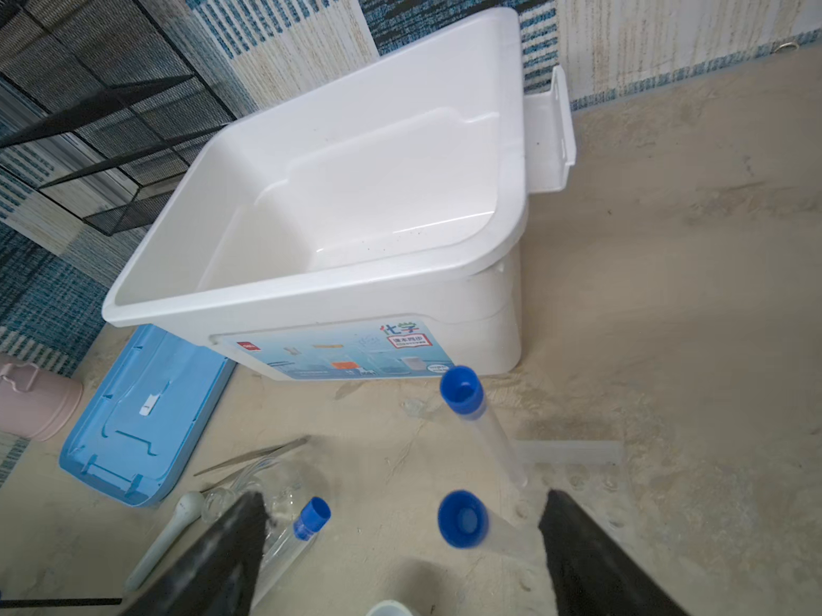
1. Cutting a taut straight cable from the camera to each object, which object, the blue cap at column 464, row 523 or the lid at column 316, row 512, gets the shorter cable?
the blue cap
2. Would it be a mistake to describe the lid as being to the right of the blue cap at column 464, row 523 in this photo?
yes
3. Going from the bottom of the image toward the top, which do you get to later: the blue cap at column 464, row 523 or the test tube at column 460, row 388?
the test tube
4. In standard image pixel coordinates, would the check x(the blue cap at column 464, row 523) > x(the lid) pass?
yes
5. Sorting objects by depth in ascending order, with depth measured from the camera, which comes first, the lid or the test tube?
the test tube
